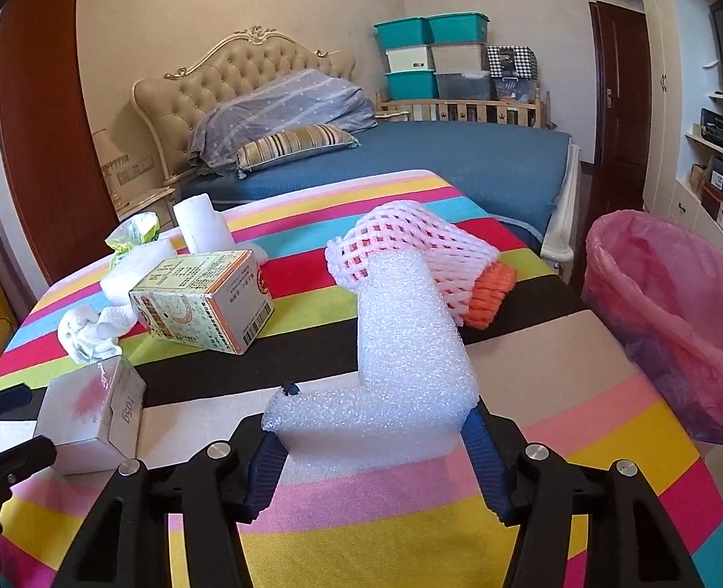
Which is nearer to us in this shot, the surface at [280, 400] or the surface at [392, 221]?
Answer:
the surface at [280, 400]
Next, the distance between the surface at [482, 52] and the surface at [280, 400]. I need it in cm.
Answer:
~340.4 cm
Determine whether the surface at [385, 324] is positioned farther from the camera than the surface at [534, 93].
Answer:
nope
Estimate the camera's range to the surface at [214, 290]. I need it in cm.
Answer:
~17.2 cm
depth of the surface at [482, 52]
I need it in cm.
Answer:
~226.5 cm
